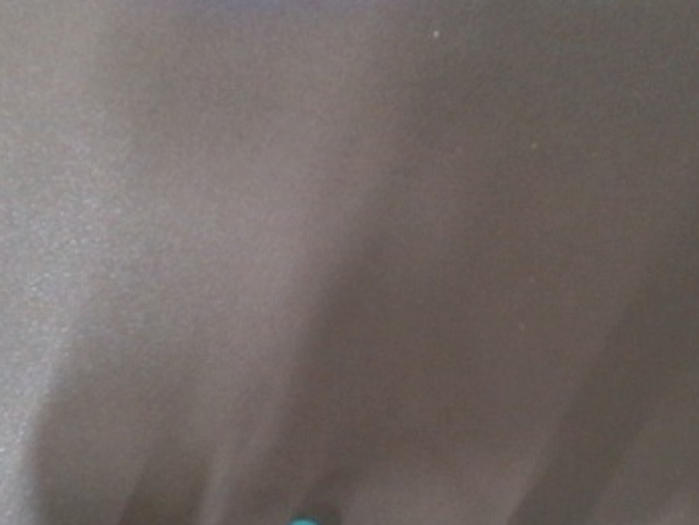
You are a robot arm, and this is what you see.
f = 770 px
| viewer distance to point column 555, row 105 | 139mm. |
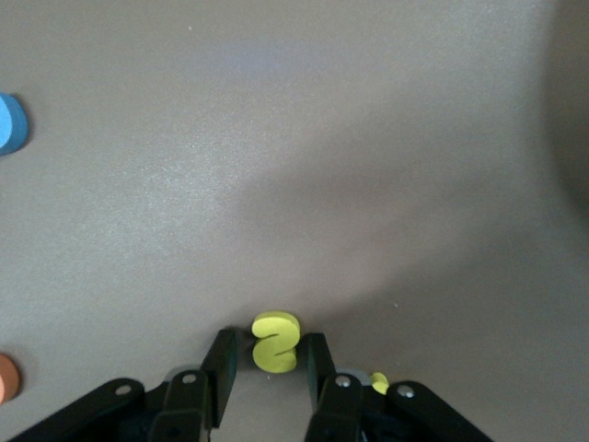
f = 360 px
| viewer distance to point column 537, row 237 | 145mm. |
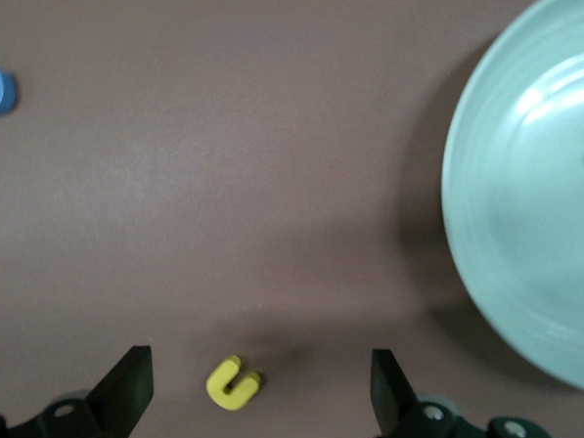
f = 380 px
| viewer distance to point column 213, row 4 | 199mm. |
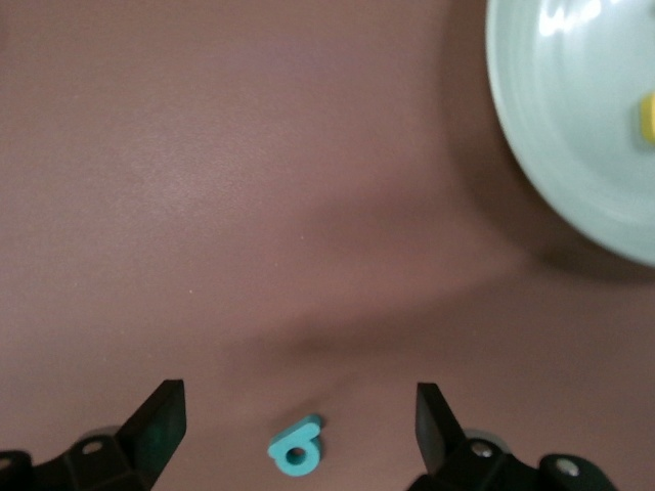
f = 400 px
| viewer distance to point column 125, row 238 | 202mm. |
